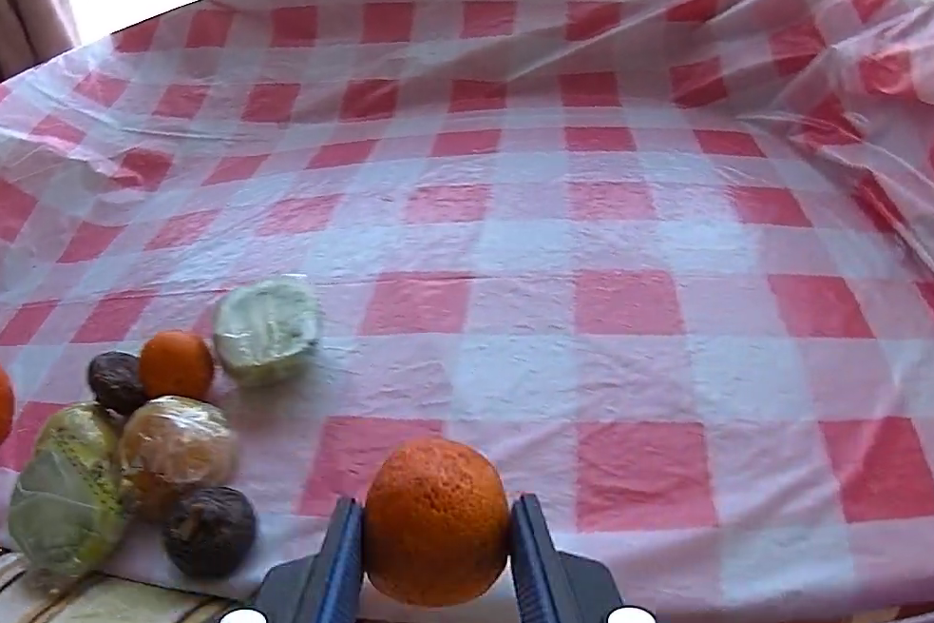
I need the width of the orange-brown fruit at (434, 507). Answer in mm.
Probably around 29 mm.
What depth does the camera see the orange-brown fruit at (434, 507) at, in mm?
Maybe 113 mm.
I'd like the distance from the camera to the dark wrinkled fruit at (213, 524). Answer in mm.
213 mm or so.
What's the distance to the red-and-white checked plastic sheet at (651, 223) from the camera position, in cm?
35.1 cm from the camera.
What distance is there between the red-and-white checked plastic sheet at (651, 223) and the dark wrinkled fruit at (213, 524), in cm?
Looks like 30.5 cm.
